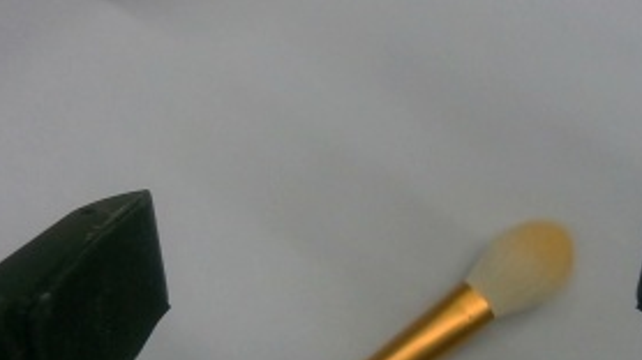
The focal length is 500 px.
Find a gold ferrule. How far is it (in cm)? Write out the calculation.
Pixel: (460, 315)
Edge pixels: (411, 326), (436, 359)
Size in pixels = sqrt((436 - 411)**2 + (359 - 326)**2) = 41 px
Physical size ~ 1.3 cm
Distance from the camera = focal length * physical size / size in pixels = 500 * 1.3 / 41 = 15.9 cm
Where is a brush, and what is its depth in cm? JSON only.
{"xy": [520, 268], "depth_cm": 15.7}
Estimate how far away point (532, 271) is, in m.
0.157
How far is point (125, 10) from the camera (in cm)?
20.9
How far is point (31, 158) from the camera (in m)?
0.188
